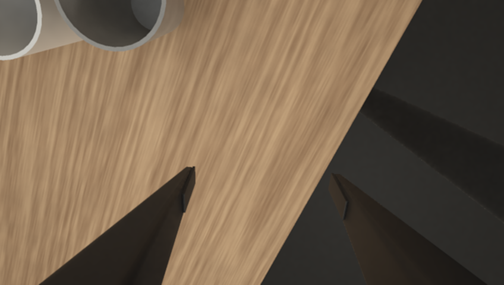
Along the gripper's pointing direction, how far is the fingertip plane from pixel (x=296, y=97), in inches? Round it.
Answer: 7 inches.
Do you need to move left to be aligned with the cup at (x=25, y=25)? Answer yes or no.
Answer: Yes.
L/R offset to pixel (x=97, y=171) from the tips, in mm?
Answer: Left 193 millimeters.
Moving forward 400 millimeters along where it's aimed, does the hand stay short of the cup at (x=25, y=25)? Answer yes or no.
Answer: No.
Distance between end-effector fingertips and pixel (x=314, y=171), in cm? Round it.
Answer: 20 centimeters.
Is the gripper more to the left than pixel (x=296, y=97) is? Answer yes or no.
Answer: Yes.
